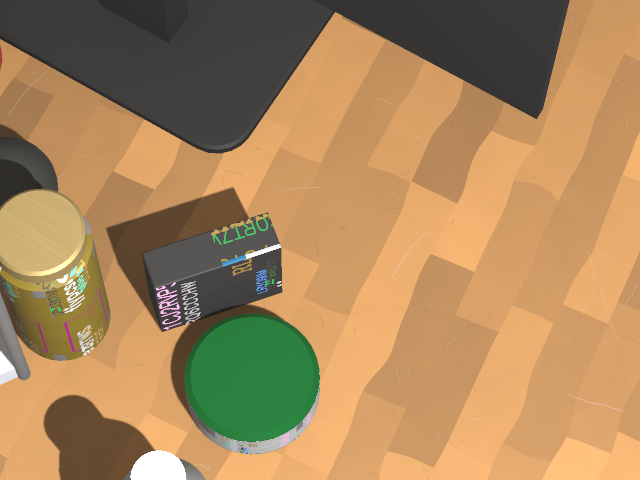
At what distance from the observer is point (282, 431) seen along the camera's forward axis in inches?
49.16

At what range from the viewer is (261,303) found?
4.319 ft

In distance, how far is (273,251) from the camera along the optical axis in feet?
4.10

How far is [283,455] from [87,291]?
169 mm

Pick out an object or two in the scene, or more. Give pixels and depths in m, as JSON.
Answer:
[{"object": "box", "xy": [214, 271], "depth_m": 1.245}, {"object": "can", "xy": [252, 383], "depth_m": 1.258}]

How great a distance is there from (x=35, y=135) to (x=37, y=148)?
0.191ft

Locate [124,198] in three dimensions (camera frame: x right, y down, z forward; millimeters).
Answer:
(-130, -28, 1345)

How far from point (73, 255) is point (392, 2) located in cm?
24.5

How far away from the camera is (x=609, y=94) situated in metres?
1.38

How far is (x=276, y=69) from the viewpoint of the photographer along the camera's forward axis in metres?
1.37

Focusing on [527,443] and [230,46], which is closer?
[527,443]

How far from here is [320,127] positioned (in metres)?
1.37

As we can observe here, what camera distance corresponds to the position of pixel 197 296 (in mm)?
1273

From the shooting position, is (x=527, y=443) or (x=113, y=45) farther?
(x=113, y=45)

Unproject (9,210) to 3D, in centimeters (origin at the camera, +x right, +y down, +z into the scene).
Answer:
(-18.2, -1.7, 117.9)

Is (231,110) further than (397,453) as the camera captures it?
Yes

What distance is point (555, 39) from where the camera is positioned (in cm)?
114.4

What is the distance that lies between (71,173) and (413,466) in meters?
0.30
